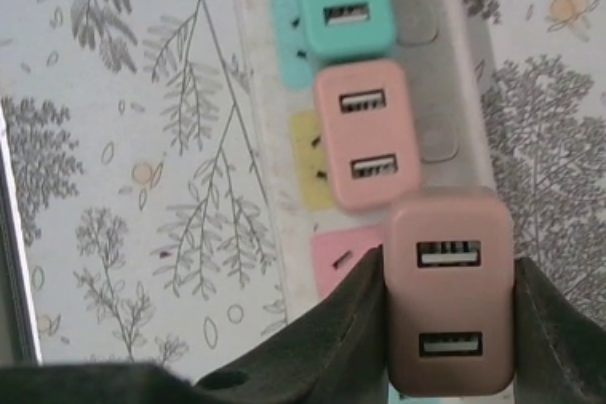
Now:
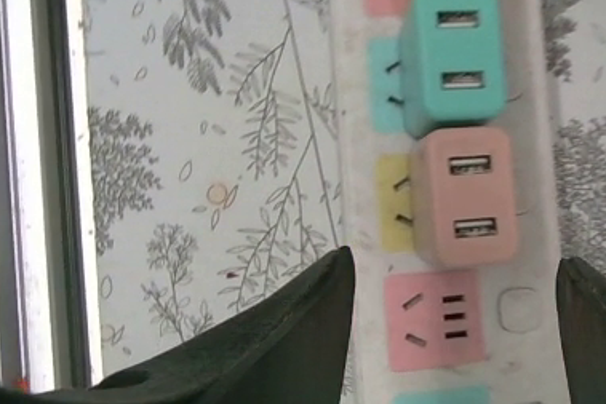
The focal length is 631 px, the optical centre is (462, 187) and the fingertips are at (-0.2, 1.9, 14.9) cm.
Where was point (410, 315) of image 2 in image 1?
[340, 274]
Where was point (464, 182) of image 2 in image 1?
[358, 119]
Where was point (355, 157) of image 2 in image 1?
[268, 116]
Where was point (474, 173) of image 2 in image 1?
[368, 109]
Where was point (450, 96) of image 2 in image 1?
[334, 32]
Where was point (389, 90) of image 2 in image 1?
[297, 44]
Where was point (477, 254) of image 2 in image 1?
[378, 193]
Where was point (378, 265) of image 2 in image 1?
[303, 226]
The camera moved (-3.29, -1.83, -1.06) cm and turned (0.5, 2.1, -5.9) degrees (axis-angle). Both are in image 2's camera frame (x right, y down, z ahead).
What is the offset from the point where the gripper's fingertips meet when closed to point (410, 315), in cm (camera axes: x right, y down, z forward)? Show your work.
Same point in image 1: (340, 274)
Lens distortion: small
With the camera's turn undone = (340, 274) rotated by (-0.5, -2.1, 5.9) degrees = (307, 266)
Disparity in x = 307 - 410 = -103 px
Pixels from centre = 307 - 462 = -155 px
Depth = (focal length * move right - pixels from centre * move ahead) / disparity = (631 * (-3.29) - (-155) * (-1.06)) / (-103) = (-2075.99 - 164.3) / (-103) = -2240.29 / (-103) = 21.8 cm
Right of the camera = (x - centre x) * depth / focal length = (410 - 462) * 21.8 / 631 = -1.8 cm
Down from the camera = (y - centre y) * depth / focal length = (315 - 187) * 21.8 / 631 = 4.4 cm
Offset = (right, down, depth) - fingertips = (-1.8, 4.4, 21.8) - (-0.2, 1.9, 14.9) = (-1.6, 2.5, 6.9) cm
Between the fingers? no
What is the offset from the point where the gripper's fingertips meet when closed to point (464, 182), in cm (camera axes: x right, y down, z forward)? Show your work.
Same point in image 1: (358, 119)
Lens distortion: small
With the camera's turn undone = (358, 119) rotated by (-0.5, -2.1, 5.9) degrees = (342, 113)
Disparity in x = 342 - 464 = -122 px
Pixels from centre = 342 - 462 = -120 px
Depth = (focal length * move right - pixels from centre * move ahead) / disparity = (631 * (-3.29) - (-120) * (-1.06)) / (-122) = (-2075.99 - 127.2) / (-122) = -2203.19 / (-122) = 18.1 cm
Right of the camera = (x - centre x) * depth / focal length = (464 - 462) * 18.1 / 631 = 0.1 cm
Down from the camera = (y - centre y) * depth / focal length = (182 - 187) * 18.1 / 631 = -0.1 cm
Offset = (right, down, depth) - fingertips = (0.1, -0.1, 18.1) - (-0.2, 1.9, 14.9) = (0.3, -2.0, 3.2) cm
Between the fingers? no
